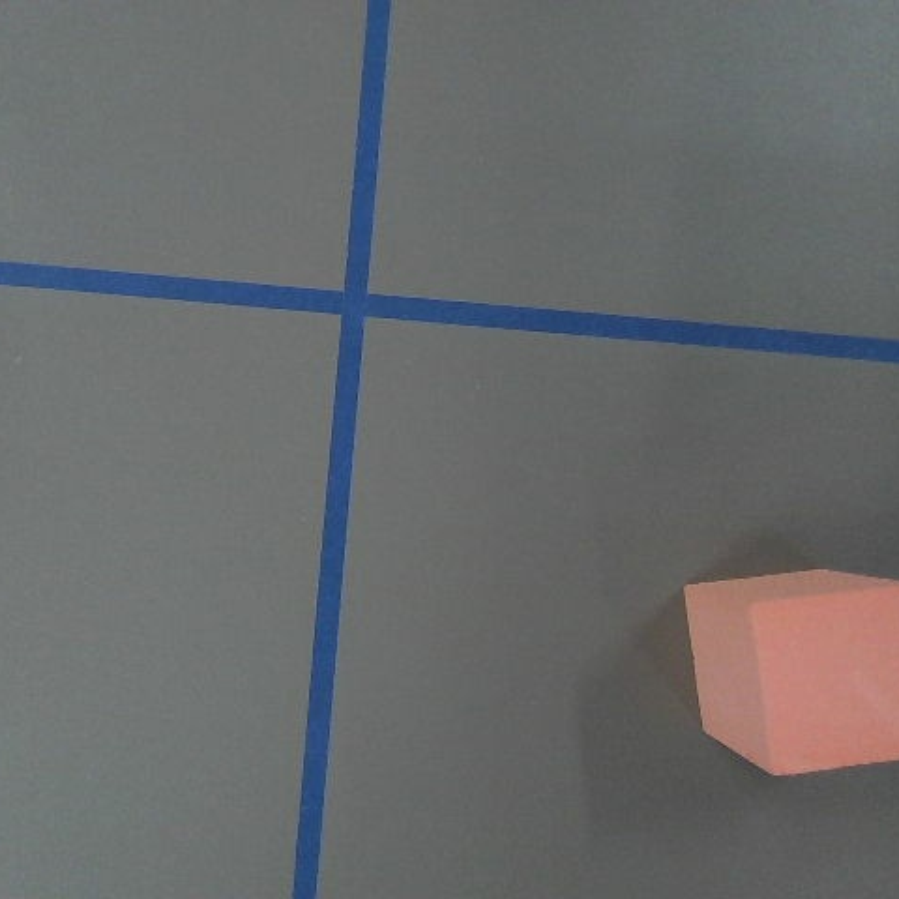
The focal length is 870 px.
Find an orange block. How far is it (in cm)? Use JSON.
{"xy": [808, 656], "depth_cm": 30.7}
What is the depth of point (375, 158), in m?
0.370
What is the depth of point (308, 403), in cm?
36.8
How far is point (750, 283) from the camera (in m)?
0.372
